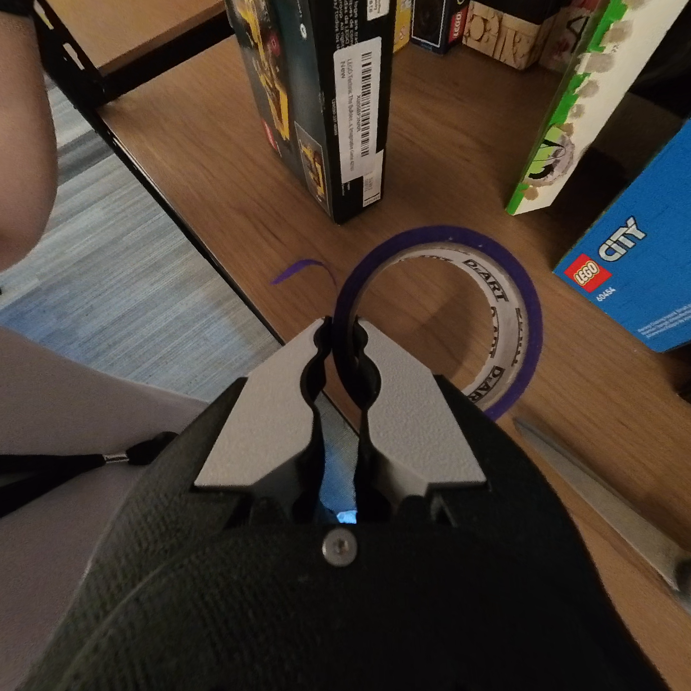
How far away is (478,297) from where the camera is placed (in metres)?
0.195

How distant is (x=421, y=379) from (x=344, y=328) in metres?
0.044

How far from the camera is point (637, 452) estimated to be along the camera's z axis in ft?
0.502

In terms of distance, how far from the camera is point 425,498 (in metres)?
0.062

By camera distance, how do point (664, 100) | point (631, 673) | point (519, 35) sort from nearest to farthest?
point (631, 673)
point (664, 100)
point (519, 35)

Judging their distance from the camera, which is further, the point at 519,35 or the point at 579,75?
the point at 519,35

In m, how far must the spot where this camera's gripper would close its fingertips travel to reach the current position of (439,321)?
0.074

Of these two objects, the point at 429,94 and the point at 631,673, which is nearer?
the point at 631,673

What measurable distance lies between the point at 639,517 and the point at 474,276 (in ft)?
0.455

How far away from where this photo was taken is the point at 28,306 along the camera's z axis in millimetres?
1791

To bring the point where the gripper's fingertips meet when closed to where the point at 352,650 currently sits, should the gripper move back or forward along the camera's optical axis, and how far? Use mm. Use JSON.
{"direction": "back", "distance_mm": 113}

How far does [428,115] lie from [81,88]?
0.359m

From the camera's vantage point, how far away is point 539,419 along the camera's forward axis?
164 millimetres

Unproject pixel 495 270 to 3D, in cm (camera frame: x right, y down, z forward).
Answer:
(6.6, -3.3, 12.8)

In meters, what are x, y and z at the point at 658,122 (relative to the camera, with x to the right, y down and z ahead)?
(0.187, -0.133, 0.173)

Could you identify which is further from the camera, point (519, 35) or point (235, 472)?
point (519, 35)

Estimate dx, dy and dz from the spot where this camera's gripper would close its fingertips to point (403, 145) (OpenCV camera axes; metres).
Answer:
(0.053, -0.163, 0.101)

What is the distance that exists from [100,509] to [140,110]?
384 millimetres

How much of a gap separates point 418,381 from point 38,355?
245mm

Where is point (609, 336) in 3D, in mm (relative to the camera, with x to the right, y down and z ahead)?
(161, -6, 177)

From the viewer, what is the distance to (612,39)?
0.409 feet

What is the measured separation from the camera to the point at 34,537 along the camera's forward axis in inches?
5.40

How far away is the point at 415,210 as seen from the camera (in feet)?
0.746

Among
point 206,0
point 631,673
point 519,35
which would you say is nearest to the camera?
point 631,673

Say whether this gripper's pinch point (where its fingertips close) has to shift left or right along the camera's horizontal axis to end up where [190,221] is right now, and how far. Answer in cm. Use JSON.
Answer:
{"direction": "left", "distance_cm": 13.0}

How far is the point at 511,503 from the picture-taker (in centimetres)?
6.0

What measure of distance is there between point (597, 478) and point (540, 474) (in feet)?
0.389
